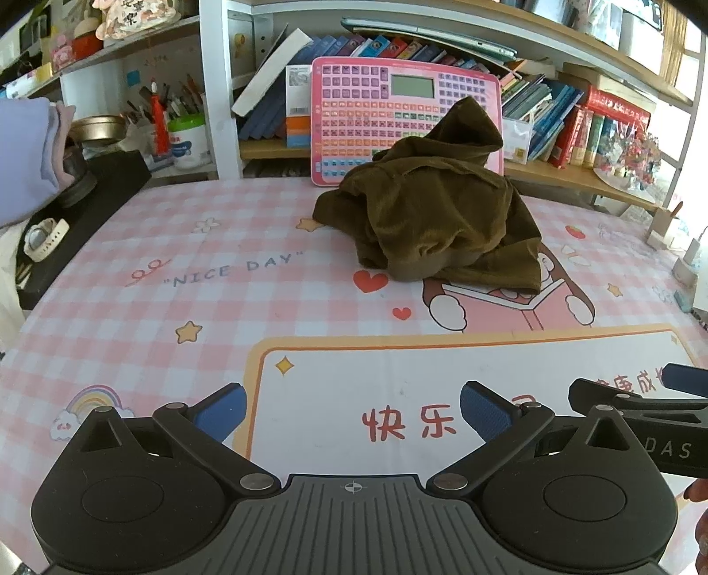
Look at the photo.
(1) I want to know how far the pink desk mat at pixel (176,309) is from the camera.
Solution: Around 281 mm
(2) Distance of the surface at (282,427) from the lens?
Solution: Around 208 mm
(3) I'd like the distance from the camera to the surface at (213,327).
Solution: Around 268 mm
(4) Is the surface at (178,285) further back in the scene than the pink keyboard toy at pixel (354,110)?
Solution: No
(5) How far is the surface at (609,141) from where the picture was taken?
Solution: Around 457 mm
